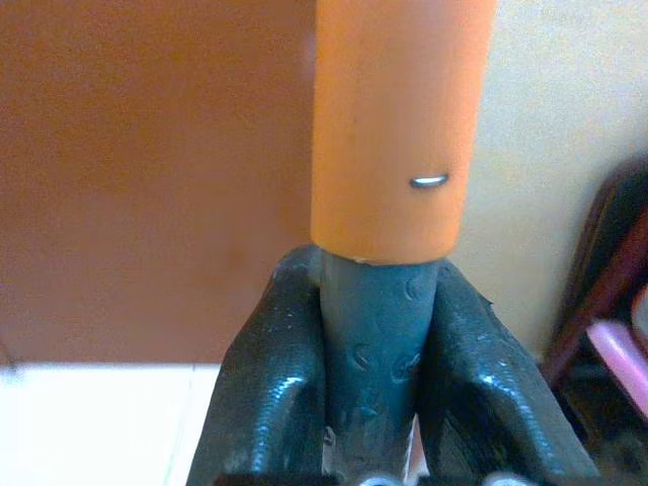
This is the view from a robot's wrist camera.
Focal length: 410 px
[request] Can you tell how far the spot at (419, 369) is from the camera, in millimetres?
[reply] Relative to the camera, the spot at (419, 369) sits at a depth of 71 mm.
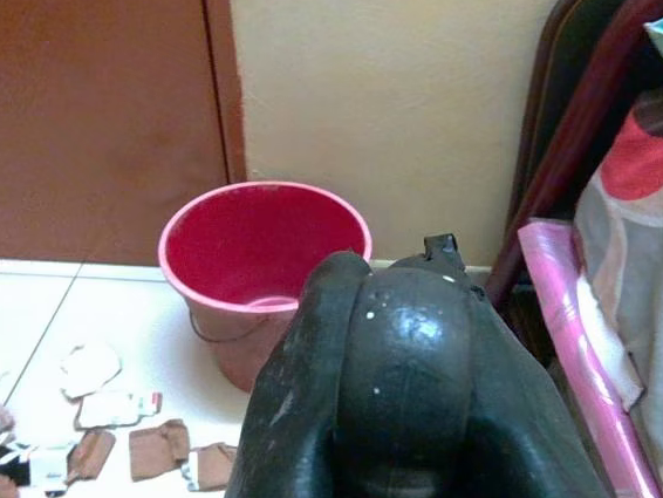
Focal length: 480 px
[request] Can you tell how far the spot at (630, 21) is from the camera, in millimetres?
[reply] Relative to the camera, the spot at (630, 21) sits at a depth of 477 mm.
